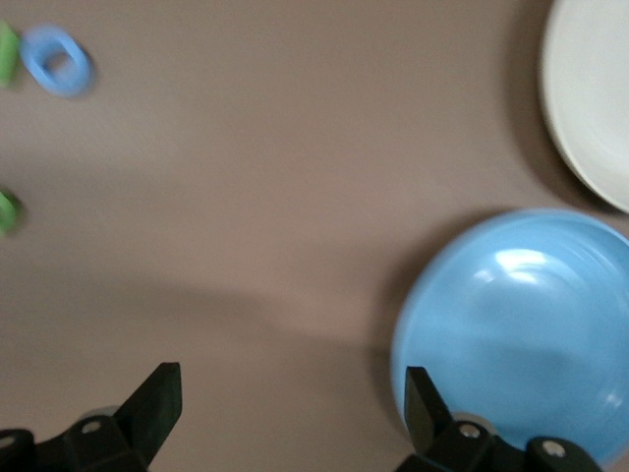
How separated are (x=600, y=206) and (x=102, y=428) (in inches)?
12.86

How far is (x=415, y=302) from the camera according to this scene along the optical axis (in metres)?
0.262

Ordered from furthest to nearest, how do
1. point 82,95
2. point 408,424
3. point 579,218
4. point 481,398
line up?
1. point 481,398
2. point 579,218
3. point 82,95
4. point 408,424

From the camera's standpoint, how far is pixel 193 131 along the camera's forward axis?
23.9 centimetres

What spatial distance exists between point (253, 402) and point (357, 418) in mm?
75

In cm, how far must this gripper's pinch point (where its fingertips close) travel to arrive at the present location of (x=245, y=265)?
10.6

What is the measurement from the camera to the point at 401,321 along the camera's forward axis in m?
0.266

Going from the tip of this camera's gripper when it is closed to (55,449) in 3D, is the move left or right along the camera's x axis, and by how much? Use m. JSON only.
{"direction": "left", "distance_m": 0.060}

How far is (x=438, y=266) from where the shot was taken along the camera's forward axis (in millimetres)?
264

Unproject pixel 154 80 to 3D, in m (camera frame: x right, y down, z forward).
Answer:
(-0.100, -0.099, 0.233)

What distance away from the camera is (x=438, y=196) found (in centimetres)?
26.1

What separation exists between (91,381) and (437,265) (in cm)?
24.5

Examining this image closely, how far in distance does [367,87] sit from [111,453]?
233mm

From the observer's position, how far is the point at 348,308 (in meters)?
0.263

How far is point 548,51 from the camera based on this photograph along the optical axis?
253 mm

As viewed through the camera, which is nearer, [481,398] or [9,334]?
[9,334]

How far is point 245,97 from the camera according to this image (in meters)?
0.240

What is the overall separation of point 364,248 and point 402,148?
0.071m

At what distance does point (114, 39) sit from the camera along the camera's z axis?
0.228 meters

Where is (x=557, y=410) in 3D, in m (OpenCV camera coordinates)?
(0.177, 0.126, 0.279)

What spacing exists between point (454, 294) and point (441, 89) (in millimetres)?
139

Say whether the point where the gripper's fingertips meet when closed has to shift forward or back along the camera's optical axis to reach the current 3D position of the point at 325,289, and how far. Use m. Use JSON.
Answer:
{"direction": "forward", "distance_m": 0.095}

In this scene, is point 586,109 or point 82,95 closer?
point 82,95

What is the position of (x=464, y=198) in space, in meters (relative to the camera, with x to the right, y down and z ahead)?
(0.102, -0.029, 0.264)

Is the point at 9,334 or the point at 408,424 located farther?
the point at 9,334

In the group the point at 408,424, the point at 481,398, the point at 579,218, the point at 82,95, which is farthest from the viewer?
the point at 481,398

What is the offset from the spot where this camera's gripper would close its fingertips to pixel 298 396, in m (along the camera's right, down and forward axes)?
(-0.003, 0.047, 0.102)
